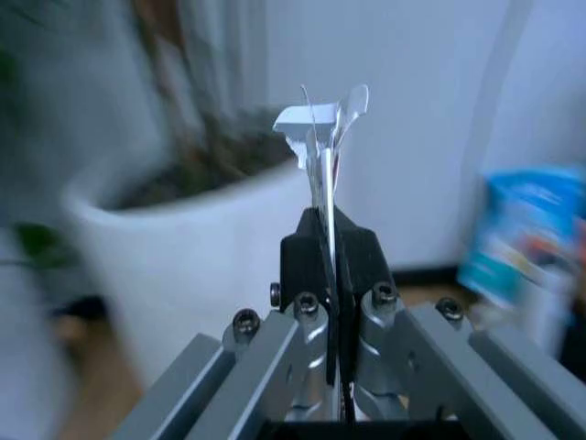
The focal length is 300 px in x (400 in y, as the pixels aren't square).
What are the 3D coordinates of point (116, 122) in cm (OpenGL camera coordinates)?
(-49.4, 21.7, -84.1)

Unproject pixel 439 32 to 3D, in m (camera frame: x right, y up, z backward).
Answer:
(0.354, 0.339, -0.694)

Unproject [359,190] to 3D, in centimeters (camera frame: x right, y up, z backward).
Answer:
(19.8, 7.2, -85.1)

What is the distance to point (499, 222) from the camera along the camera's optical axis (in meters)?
0.71

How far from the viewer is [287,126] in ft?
0.49

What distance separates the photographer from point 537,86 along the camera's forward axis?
714 millimetres

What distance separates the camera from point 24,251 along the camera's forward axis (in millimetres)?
530

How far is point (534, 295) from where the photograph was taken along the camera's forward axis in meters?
0.59

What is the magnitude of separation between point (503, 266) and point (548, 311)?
117 millimetres

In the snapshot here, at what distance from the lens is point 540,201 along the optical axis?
0.68 m

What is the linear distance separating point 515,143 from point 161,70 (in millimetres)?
844

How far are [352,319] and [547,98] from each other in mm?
911

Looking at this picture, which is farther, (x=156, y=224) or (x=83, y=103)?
(x=83, y=103)

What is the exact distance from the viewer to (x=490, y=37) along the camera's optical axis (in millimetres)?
687

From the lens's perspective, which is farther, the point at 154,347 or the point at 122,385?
the point at 122,385

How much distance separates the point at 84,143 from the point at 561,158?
1326 millimetres

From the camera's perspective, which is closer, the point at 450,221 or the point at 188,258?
the point at 188,258

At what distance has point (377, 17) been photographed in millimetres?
697

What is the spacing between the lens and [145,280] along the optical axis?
320 mm

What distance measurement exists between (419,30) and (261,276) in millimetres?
632

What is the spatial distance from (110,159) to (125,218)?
66.7cm
